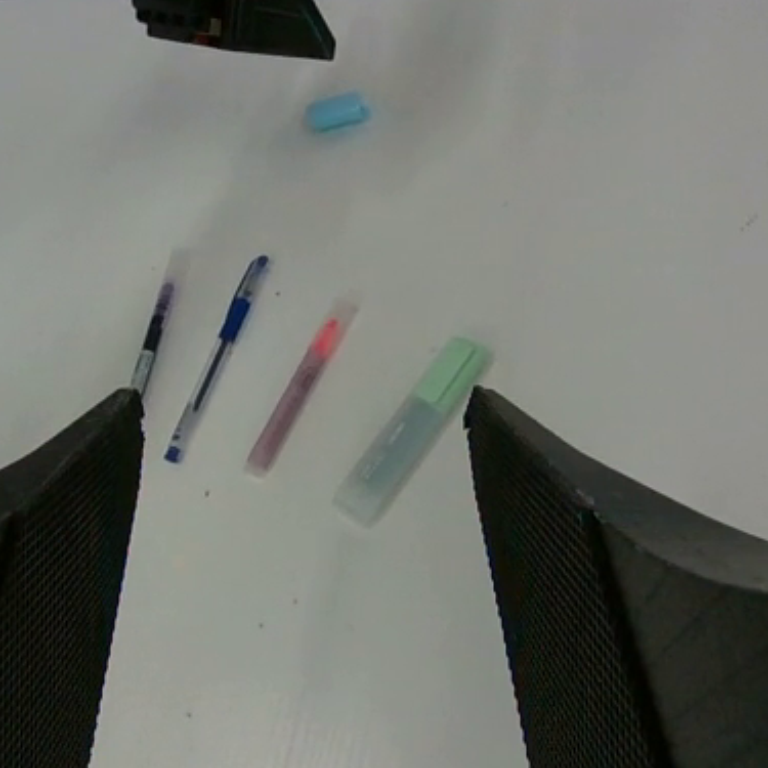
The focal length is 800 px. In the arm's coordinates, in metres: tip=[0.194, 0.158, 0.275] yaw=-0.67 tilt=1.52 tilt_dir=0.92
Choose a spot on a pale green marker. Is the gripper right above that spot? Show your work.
Pale green marker: pixel (400, 449)
Going straight down, the gripper lands at: (480, 695)
Offset right in the picture ≈ -0.027 m
Offset up in the picture ≈ 0.124 m
Picture right, in the arm's axes = (cos(yaw), sin(yaw)) = (cos(-0.67), sin(-0.67)) = (0.784, -0.621)
Picture up, in the arm's axes = (-sin(yaw), cos(yaw)) = (0.621, 0.784)
Move = offset right * picture right + offset up * picture up = -0.027 * (0.784, -0.621) + 0.124 * (0.621, 0.784) = (0.056, 0.114) m
New position = tip + move = (0.194, 0.158) + (0.056, 0.114) = (0.250, 0.272) m
Distance to move = sqrt(0.056^2 + 0.114^2) = 0.127 m
Lined up (within 0.02 m)? 0.127 >= 0.02, so no
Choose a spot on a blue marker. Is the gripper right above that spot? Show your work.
Blue marker: pixel (244, 295)
Going straight down, the gripper lands at: (480, 695)
Offset right in the picture ≈ -0.118 m
Offset up in the picture ≈ 0.243 m
Picture right, in the arm's axes = (cos(yaw), sin(yaw)) = (cos(-0.67), sin(-0.67)) = (0.784, -0.621)
Picture up, in the arm's axes = (-sin(yaw), cos(yaw)) = (0.621, 0.784)
Move = offset right * picture right + offset up * picture up = -0.118 * (0.784, -0.621) + 0.243 * (0.621, 0.784) = (0.058, 0.264) m
New position = tip + move = (0.194, 0.158) + (0.058, 0.264) = (0.252, 0.422) m
Distance to move = sqrt(0.058^2 + 0.264^2) = 0.270 m
Lined up (within 0.02 m)? 0.270 >= 0.02, so no
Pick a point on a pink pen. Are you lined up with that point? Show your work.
Pink pen: pixel (330, 332)
Going straight down, the gripper lands at: (480, 695)
Offset right in the picture ≈ -0.062 m
Offset up in the picture ≈ 0.204 m
Picture right, in the arm's axes = (cos(yaw), sin(yaw)) = (cos(-0.67), sin(-0.67)) = (0.784, -0.621)
Picture up, in the arm's axes = (-sin(yaw), cos(yaw)) = (0.621, 0.784)
Move = offset right * picture right + offset up * picture up = -0.062 * (0.784, -0.621) + 0.204 * (0.621, 0.784) = (0.078, 0.198) m
New position = tip + move = (0.194, 0.158) + (0.078, 0.198) = (0.272, 0.356) m
Distance to move = sqrt(0.078^2 + 0.198^2) = 0.213 m
Lined up (within 0.02 m)? 0.213 >= 0.02, so no
